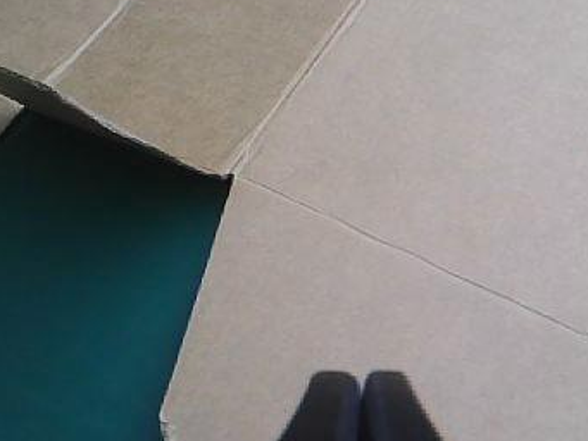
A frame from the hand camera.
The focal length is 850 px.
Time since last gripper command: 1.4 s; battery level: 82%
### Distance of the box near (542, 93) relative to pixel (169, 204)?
0.152m

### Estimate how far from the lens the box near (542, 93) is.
0.334m

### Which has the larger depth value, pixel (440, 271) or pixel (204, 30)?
pixel (204, 30)

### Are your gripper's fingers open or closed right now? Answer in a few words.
Closed, or nearly closed.

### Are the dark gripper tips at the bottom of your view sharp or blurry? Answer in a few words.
They look blurry.

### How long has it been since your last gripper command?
It has been 1.4 s since my last gripper command.

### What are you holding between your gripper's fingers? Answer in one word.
Nothing

